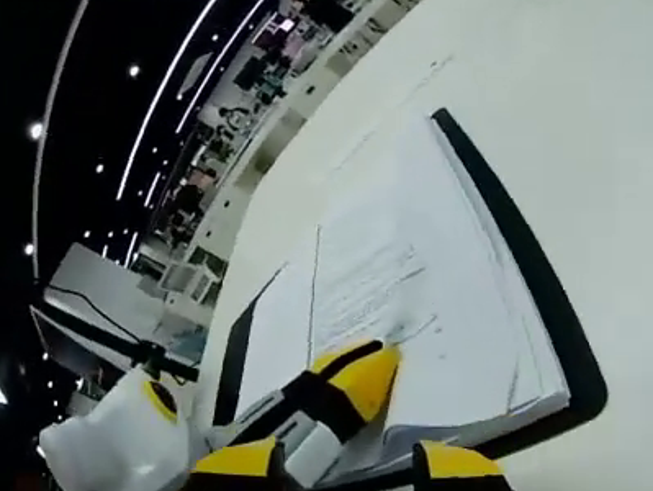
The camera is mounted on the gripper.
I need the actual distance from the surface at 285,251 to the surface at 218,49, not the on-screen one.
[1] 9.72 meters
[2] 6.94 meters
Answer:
[2] 6.94 meters
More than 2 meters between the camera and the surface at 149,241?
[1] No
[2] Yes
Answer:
[2] Yes
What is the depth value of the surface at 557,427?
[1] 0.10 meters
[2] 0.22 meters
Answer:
[1] 0.10 meters
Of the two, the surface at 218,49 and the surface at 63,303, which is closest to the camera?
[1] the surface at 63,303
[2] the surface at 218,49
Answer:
[1] the surface at 63,303
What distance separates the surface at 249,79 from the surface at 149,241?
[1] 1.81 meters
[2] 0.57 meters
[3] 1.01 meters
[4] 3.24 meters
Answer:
[4] 3.24 meters
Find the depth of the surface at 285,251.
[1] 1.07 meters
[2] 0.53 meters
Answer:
[2] 0.53 meters
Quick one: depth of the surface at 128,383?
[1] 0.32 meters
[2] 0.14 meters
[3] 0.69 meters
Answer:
[2] 0.14 meters
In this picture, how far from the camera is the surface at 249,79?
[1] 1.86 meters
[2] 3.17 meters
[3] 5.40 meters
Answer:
[3] 5.40 meters
